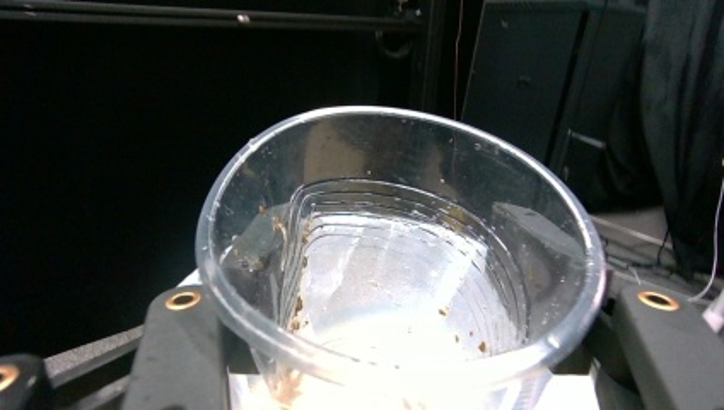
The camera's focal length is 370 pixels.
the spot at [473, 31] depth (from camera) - 1380 mm
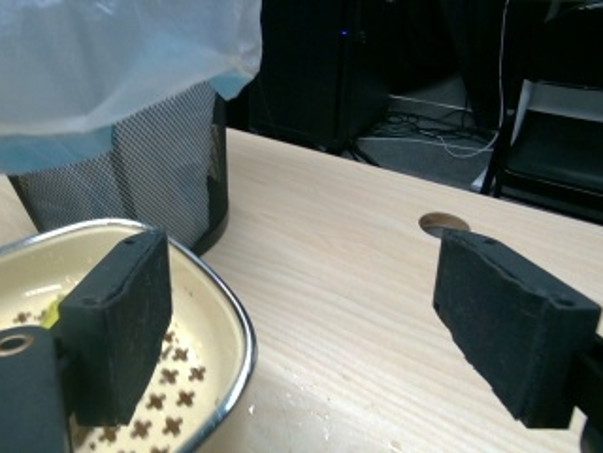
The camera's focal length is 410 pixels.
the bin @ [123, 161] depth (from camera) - 284 mm
